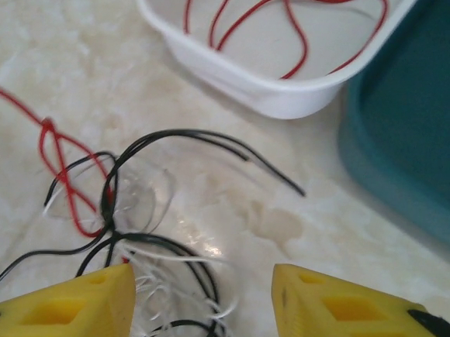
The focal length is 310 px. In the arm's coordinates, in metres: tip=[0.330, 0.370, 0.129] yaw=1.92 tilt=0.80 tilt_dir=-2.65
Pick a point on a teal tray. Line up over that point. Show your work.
Teal tray: at (393, 138)
Spot straight below the gripper: (227, 275)
Offset right in the picture ≈ 0.119 m
Offset up in the picture ≈ 0.090 m
Picture right, in the arm's axes = (cos(yaw), sin(yaw)) = (cos(1.92), sin(1.92)) = (-0.342, 0.940)
Picture up, in the arm's axes = (-sin(yaw), cos(yaw)) = (-0.940, -0.342)
Move = offset right × picture right + offset up × picture up = 0.119 × (-0.342, 0.940) + 0.090 × (-0.940, -0.342) = (-0.125, 0.081) m
New position = tip + move = (0.330, 0.370) + (-0.125, 0.081) = (0.205, 0.451) m
Length of the move = √((-0.125)² + 0.081²) = 0.149 m
Already lined up (within 0.02 m)? 0.149 ≥ 0.02, so no
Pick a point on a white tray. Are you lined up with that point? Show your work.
White tray: at (264, 49)
Spot straight below the gripper: (227, 275)
Offset right in the picture ≈ 0.036 m
Offset up in the picture ≈ 0.171 m
Picture right, in the arm's axes = (cos(yaw), sin(yaw)) = (cos(1.92), sin(1.92)) = (-0.342, 0.940)
Picture up, in the arm's axes = (-sin(yaw), cos(yaw)) = (-0.940, -0.342)
Move = offset right × picture right + offset up × picture up = 0.036 × (-0.342, 0.940) + 0.171 × (-0.940, -0.342) = (-0.173, -0.025) m
New position = tip + move = (0.330, 0.370) + (-0.173, -0.025) = (0.157, 0.345) m
Length of the move = √((-0.173)² + (-0.025)²) = 0.175 m
Lined up (within 0.02 m)? 0.175 ≥ 0.02, so no
